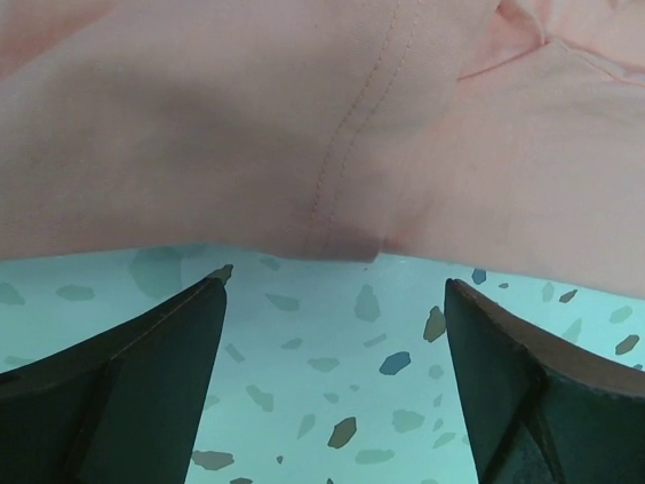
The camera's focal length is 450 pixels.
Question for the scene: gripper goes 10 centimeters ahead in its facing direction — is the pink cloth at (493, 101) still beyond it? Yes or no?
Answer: No.
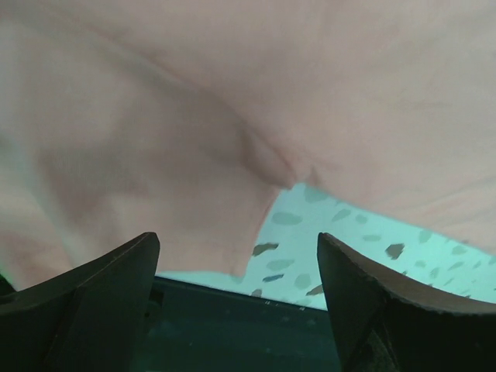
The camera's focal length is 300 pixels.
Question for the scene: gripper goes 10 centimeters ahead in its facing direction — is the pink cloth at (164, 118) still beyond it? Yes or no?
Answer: No.
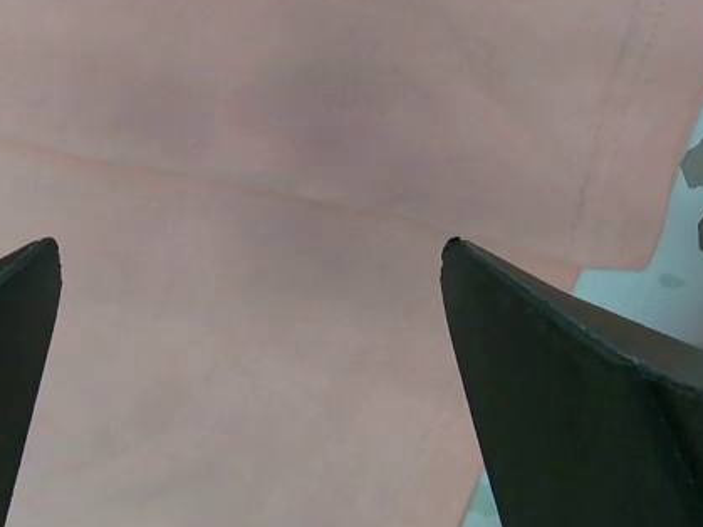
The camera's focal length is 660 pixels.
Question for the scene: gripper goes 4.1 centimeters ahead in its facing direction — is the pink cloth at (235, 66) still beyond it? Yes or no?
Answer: Yes.
